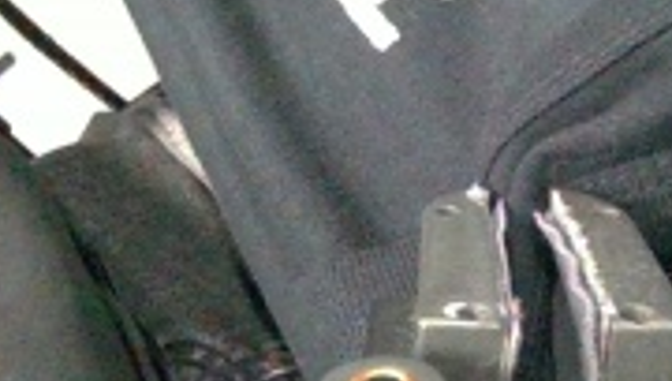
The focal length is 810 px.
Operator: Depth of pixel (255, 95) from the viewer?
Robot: 16.7 cm.
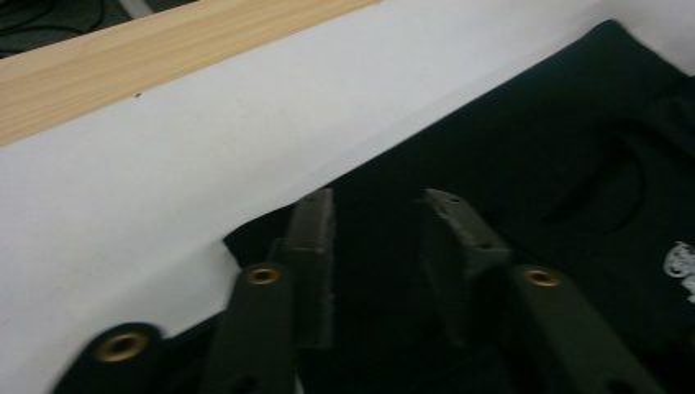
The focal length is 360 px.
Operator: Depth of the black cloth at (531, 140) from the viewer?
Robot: 23.7 cm.
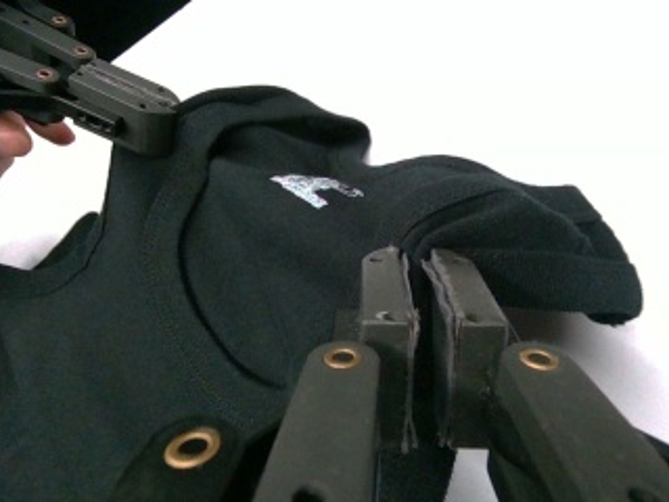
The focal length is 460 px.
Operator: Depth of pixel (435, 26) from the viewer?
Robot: 28.9 cm.
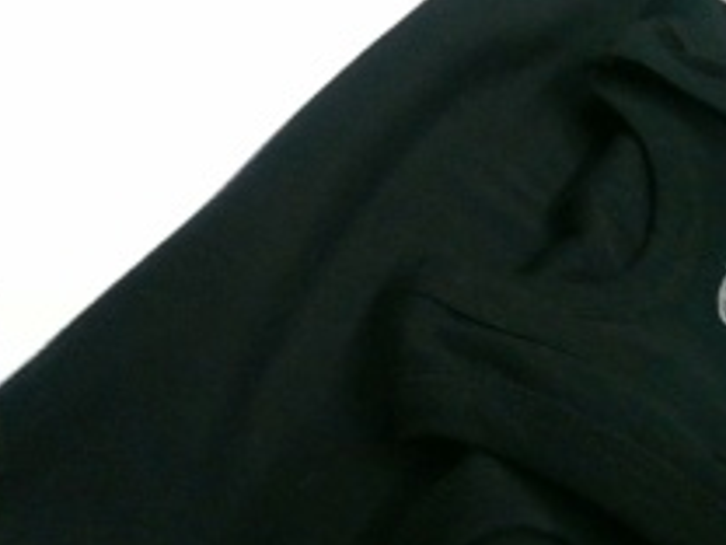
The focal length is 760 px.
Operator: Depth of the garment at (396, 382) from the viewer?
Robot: 18.4 cm.
